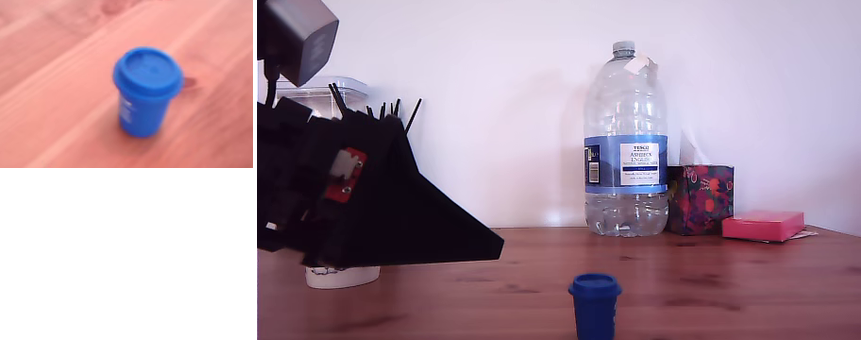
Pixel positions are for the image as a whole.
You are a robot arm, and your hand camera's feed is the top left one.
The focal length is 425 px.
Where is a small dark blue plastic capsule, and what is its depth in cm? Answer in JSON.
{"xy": [145, 92], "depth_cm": 20.8}
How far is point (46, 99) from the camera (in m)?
0.249
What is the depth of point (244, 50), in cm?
30.8
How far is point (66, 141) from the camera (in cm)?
22.9
